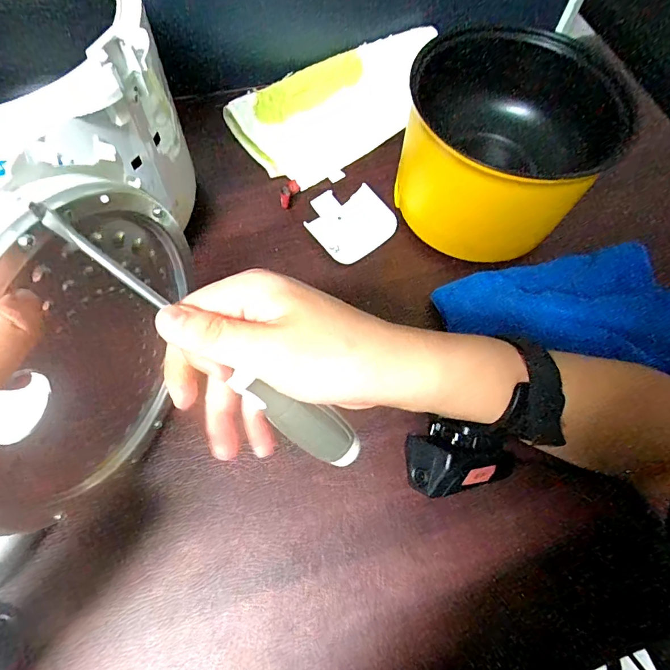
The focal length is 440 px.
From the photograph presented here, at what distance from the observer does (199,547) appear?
12.15 inches

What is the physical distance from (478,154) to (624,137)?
0.460 feet

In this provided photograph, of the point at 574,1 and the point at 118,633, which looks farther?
the point at 574,1

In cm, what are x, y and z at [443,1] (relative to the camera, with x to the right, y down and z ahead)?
(10.6, -32.5, 42.5)

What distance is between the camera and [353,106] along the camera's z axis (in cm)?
50.2

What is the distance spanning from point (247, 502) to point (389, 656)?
13.9 centimetres

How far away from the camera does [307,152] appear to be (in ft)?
1.552

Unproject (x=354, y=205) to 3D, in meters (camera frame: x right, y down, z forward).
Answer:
(0.019, -0.129, 0.435)

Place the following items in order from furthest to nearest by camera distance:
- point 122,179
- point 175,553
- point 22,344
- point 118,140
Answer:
point 175,553 → point 118,140 → point 122,179 → point 22,344

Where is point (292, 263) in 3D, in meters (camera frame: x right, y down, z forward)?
(-0.041, -0.069, 0.419)

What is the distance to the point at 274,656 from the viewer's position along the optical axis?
0.283 metres

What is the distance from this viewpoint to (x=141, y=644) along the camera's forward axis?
282mm

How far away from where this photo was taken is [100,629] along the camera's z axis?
28.5cm

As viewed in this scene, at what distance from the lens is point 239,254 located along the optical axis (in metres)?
0.418

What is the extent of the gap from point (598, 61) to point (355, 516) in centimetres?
45.6

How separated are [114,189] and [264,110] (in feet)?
1.013

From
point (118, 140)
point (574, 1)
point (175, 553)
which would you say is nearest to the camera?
point (118, 140)

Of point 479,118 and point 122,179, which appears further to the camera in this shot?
point 479,118

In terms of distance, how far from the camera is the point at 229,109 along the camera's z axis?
46.5 cm

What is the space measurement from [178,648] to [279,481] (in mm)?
119

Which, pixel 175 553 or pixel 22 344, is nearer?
pixel 22 344

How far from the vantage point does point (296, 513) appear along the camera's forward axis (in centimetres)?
32.0

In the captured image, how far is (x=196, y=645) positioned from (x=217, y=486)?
3.86 inches
